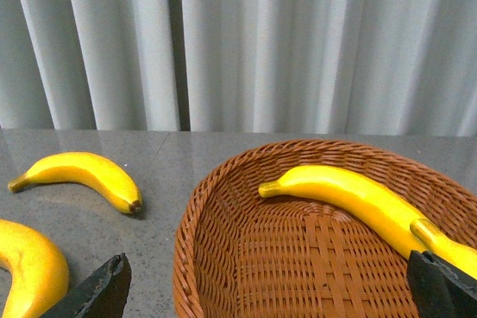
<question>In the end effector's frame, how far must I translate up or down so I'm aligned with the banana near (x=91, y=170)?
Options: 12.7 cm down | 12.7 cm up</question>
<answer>12.7 cm down</answer>
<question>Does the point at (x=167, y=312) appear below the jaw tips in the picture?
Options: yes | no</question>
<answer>yes</answer>
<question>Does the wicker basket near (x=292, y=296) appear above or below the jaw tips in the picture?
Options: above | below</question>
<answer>below</answer>
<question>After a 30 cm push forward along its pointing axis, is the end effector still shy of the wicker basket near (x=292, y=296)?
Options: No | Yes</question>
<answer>No</answer>
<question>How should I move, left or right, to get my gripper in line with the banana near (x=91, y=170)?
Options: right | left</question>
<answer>left</answer>
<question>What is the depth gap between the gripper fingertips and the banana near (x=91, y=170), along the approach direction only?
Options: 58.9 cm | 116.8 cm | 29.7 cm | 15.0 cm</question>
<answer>29.7 cm</answer>
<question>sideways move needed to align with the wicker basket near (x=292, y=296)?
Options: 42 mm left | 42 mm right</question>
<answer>42 mm right</answer>
